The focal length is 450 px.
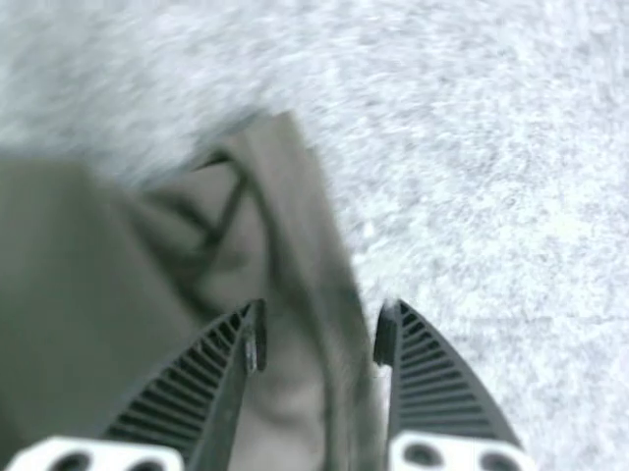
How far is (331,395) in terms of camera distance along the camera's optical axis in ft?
0.461

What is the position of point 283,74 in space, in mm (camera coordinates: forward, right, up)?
(161, -9, 56)

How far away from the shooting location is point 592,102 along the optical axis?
158mm

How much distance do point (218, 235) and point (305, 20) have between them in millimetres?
86

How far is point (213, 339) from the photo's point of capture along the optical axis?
11.0 cm

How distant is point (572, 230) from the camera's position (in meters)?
0.155

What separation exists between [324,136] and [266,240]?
0.046 metres

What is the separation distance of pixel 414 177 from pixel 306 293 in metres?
0.058

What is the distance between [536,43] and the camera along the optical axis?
6.31 inches

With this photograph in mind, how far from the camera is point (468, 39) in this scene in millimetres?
161

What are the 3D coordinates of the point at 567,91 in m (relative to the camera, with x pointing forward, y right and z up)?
(0.159, 0.092, 0.049)

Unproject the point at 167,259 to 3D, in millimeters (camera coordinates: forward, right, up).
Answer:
(139, -44, -9)

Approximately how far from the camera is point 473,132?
159 mm

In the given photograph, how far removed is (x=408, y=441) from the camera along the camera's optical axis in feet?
0.244

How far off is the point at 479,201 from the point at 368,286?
4.9 cm

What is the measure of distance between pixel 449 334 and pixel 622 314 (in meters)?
0.059

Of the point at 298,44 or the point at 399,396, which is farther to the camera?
the point at 298,44

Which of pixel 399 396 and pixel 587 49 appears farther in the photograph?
pixel 587 49

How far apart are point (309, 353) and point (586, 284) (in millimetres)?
98

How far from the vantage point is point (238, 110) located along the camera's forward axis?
6.26 inches
